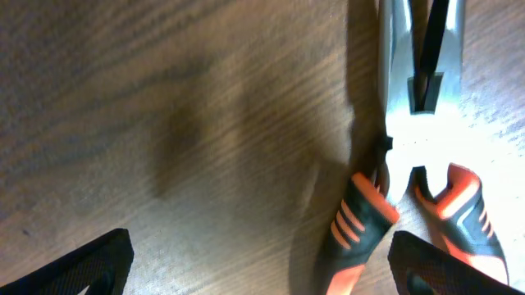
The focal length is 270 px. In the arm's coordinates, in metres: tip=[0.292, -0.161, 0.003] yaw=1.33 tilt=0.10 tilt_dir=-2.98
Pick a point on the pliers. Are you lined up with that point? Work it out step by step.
Pliers: at (420, 91)
Going straight down, the gripper lands at: (261, 219)
Gap right in the image: about 0.050 m
Gap up in the image: about 0.053 m
Image right, in the arm's axes = (cos(yaw), sin(yaw)) = (cos(1.33), sin(1.33)) = (0.238, 0.971)
Image up, in the arm's axes = (-sin(yaw), cos(yaw)) = (-0.971, 0.238)
Move = gap right * image right + gap up * image up = 0.050 * (0.238, 0.971) + 0.053 * (-0.971, 0.238) = (-0.040, 0.061) m
Target = tip + move = (0.292, -0.161) + (-0.040, 0.061) = (0.252, -0.100) m
Distance to move = sqrt((-0.040)^2 + 0.061^2) = 0.073 m
Lined up (within 0.02 m)? 0.073 >= 0.02, so no
